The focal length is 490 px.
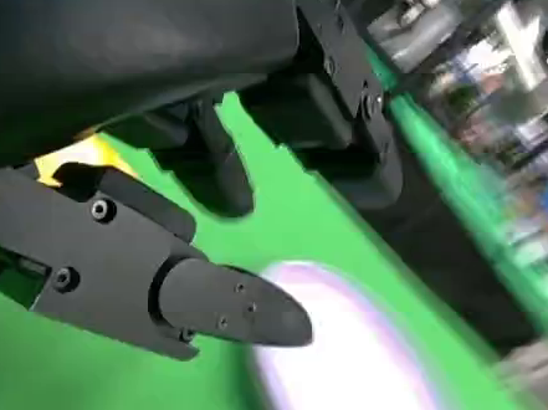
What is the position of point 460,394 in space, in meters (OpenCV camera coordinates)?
(0.191, 0.196, 0.493)

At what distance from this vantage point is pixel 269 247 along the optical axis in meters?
0.396

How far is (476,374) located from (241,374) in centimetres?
40.8

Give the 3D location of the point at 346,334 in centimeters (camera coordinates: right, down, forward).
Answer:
(5.6, 10.0, 37.5)

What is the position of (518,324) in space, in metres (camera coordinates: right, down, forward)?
(0.552, 0.272, 1.070)

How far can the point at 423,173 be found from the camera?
3.472 ft

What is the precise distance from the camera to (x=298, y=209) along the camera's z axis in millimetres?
491

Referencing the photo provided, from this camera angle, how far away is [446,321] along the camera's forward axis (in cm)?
61.3

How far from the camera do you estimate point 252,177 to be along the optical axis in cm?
46.1

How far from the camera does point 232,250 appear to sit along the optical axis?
0.353 metres

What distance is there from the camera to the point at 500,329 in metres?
1.089

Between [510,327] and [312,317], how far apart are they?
0.907 m

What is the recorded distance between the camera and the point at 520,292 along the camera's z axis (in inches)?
40.84

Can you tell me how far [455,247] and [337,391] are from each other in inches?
33.06

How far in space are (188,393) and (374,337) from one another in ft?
0.654

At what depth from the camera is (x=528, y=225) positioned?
1.066 m

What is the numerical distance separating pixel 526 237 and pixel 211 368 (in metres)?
0.983
